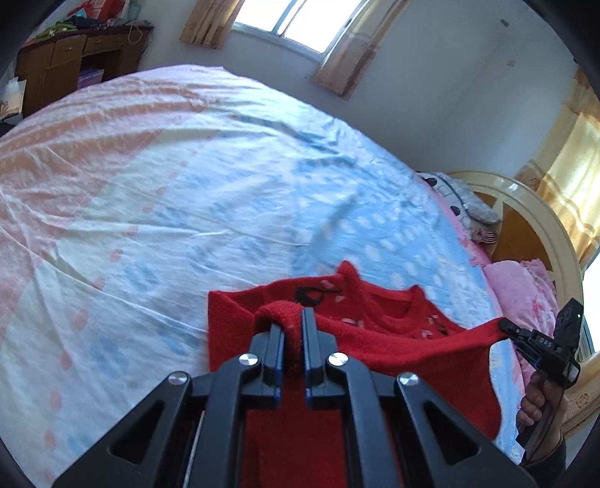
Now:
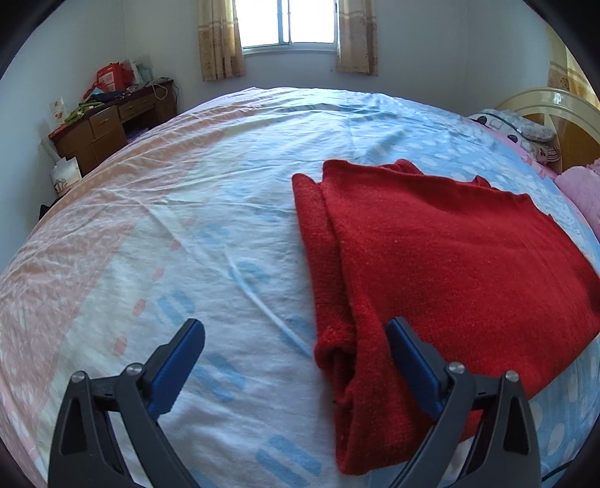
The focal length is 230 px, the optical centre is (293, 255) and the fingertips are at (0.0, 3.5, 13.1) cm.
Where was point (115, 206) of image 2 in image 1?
[3, 235]
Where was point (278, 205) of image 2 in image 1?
[187, 320]
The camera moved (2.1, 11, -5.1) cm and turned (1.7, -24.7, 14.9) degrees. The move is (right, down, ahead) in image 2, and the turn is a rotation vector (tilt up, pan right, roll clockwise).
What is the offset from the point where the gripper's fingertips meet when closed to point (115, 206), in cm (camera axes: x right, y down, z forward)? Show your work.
Same point in image 1: (3, 235)
Lens distortion: too large to triangulate
Depth ≈ 22.2 cm
Right of the camera ≈ -22.6 cm
Down from the camera ≈ -6.2 cm
From the fingertips = (right, down, depth) - fingertips = (-22.6, -6.2, 22.2) - (0.0, 3.5, 13.1) = (-22.6, -9.7, 9.1) cm
If I closed now, would that point be between the fingertips? no
